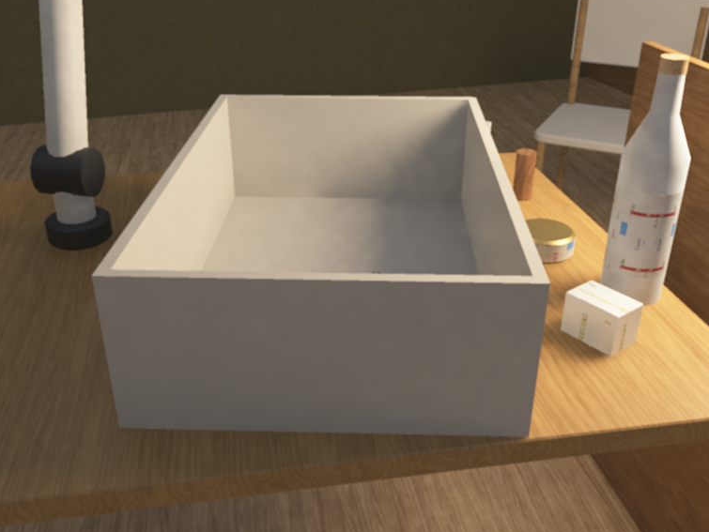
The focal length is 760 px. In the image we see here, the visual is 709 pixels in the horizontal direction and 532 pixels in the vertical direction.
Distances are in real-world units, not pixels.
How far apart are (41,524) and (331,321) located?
47.56 inches

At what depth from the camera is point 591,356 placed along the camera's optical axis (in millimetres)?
859

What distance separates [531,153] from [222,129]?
493 mm

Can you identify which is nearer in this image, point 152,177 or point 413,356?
point 413,356

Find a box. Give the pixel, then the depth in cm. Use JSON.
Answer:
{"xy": [601, 317], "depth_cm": 85.1}

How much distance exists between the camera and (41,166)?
3.450 feet

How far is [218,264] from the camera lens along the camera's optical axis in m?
1.051

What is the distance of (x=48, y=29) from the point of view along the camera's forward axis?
1.013 m

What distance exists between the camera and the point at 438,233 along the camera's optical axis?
114.0cm

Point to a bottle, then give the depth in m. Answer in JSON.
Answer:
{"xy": [649, 192], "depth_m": 0.888}

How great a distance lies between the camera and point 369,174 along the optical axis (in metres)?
1.240

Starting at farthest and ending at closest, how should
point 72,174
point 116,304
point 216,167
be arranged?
point 216,167 > point 72,174 > point 116,304

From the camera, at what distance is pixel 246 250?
108.7cm

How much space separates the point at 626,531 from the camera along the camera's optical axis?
1570 mm

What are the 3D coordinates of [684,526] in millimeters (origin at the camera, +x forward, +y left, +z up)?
(1408, -611, -484)

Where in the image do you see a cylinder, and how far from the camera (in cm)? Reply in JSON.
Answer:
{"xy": [524, 174], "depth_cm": 123.5}

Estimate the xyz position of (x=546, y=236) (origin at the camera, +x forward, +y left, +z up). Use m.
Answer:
(1.054, -0.265, 0.040)

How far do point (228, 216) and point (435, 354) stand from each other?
0.590m

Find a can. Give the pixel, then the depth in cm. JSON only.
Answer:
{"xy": [551, 239], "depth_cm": 104.6}

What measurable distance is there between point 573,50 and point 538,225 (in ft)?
5.898

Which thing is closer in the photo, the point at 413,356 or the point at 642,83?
the point at 413,356
